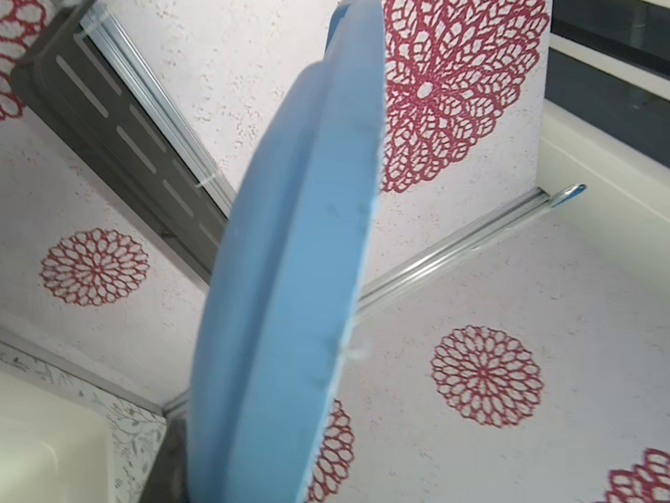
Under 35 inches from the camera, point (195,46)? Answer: yes
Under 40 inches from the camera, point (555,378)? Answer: yes
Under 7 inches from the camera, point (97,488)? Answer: no
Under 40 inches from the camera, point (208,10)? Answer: yes
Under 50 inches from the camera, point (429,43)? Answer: yes
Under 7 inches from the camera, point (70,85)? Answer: no
